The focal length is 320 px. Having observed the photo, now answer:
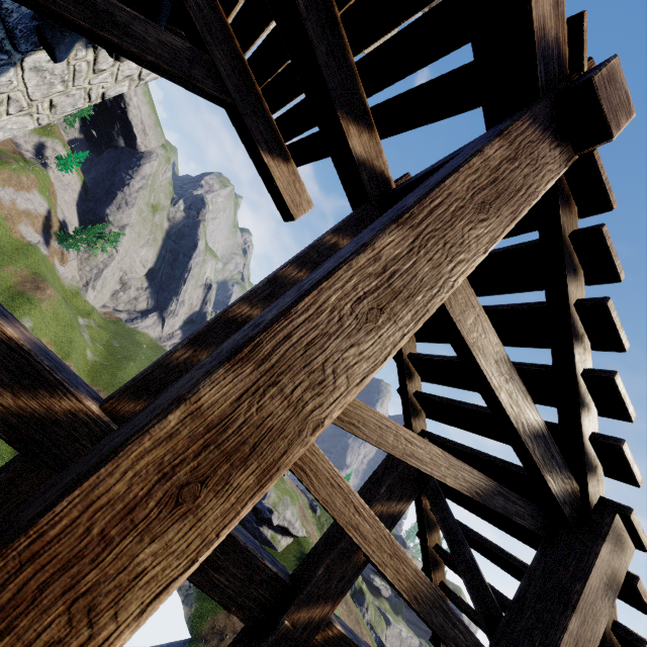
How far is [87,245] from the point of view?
61.4 metres

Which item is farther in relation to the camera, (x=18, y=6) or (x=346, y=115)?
(x=18, y=6)

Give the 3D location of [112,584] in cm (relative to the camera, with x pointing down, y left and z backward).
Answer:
(58, 47, -72)

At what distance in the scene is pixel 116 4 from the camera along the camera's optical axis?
8.52 ft

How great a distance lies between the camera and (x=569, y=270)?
1.77m

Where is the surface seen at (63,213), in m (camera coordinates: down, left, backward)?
(-20.80, 49.36, -61.34)

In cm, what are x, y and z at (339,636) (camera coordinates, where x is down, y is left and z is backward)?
(271, -14, -280)

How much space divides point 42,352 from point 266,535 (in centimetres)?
5146

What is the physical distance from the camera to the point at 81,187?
68125mm

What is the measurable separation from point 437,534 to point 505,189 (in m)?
3.23

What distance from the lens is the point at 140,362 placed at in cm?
6525

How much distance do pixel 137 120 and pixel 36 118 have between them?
87.4 m

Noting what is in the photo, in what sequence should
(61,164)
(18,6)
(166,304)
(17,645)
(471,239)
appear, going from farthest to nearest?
(166,304), (61,164), (18,6), (471,239), (17,645)

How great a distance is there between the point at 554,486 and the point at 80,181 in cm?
8937

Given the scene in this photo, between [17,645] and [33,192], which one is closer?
[17,645]

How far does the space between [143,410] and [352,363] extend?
0.62m

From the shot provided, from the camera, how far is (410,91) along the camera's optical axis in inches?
90.2

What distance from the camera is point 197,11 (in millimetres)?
2906

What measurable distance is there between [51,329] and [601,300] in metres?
61.0

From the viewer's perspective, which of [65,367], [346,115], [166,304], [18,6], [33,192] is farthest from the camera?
[166,304]

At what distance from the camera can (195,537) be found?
80 centimetres

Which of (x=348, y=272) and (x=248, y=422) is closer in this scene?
(x=248, y=422)

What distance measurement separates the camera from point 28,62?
136 inches
